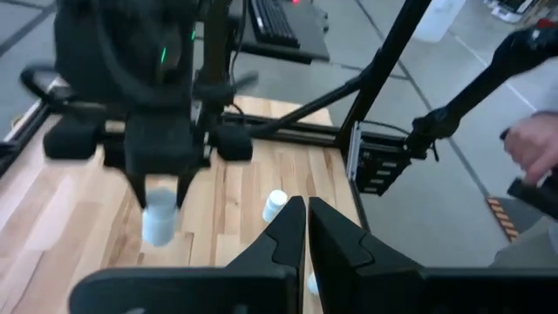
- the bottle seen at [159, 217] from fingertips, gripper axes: 0.156 m left, 0.124 m down and 0.196 m forward
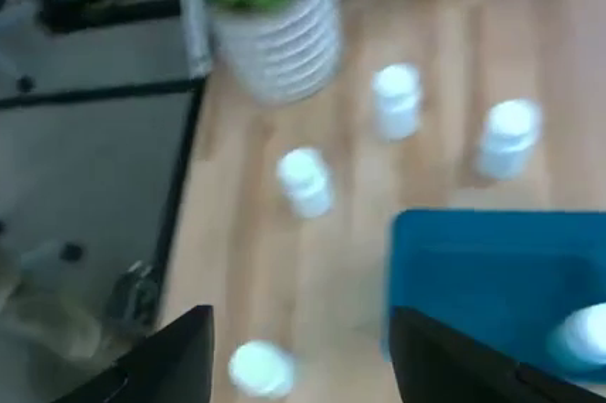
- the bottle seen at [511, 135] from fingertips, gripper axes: 0.189 m right, 0.014 m up and 0.292 m forward
